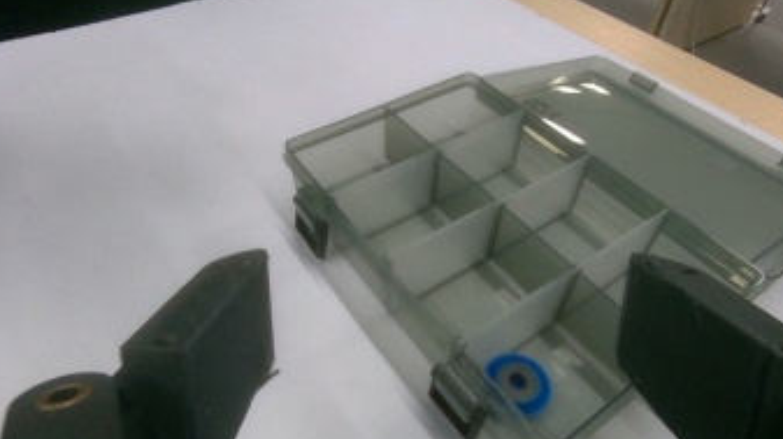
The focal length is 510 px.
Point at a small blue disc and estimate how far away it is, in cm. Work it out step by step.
Location: (514, 370)
Endpoints: (499, 356), (547, 404)
Size in pixels = √((547 − 499)² + (404 − 356)²) = 68 px
Actual size ≈ 2.7 cm
Distance from the camera = focal length × actual size ÷ size in pixels = 510 × 2.7 ÷ 68 = 20.2 cm
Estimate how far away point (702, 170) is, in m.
0.319
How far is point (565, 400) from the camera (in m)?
0.219
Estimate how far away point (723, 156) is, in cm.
32.7
